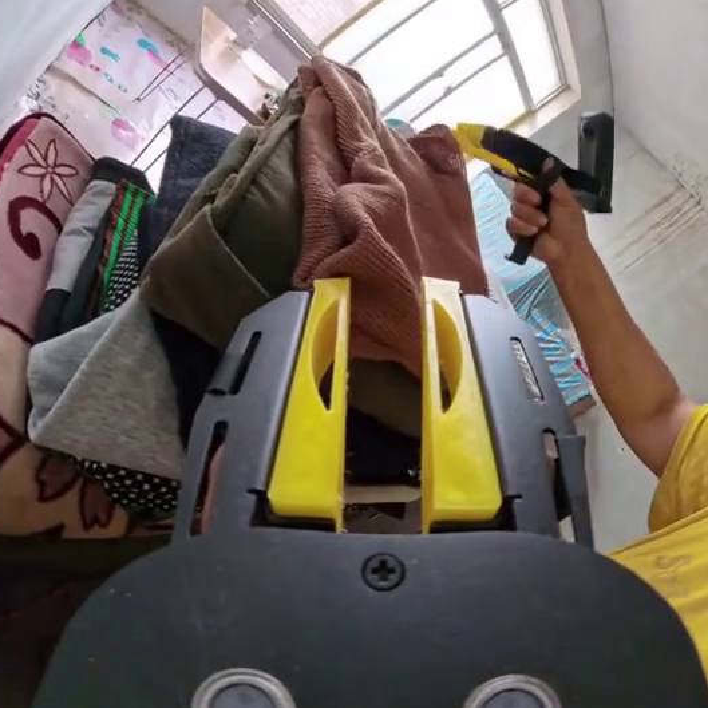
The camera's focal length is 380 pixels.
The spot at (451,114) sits 254.2 centimetres from the camera.
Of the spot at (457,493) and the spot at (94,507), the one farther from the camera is the spot at (94,507).
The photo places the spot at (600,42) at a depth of 194.2 centimetres.
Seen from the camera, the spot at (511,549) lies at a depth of 5.4 centimetres.
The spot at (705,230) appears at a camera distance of 211.3 centimetres.
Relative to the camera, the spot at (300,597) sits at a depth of 5.0 centimetres.
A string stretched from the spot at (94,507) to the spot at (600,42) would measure 380.6 centimetres.
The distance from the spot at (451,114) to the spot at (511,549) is 322.8 centimetres.
